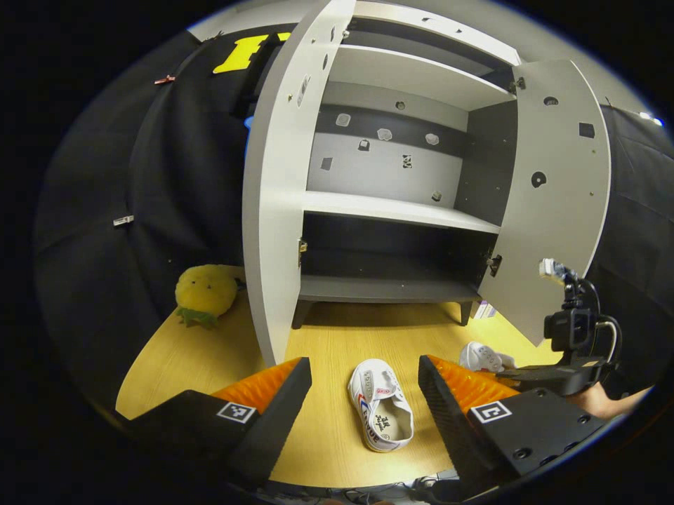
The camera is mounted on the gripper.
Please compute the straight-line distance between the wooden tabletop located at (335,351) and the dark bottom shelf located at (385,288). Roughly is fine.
Approx. 0.20m.
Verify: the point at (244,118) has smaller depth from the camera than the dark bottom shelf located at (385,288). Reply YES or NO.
NO.
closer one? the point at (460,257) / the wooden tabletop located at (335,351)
The wooden tabletop located at (335,351).
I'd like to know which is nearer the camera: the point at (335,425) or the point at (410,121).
The point at (335,425).
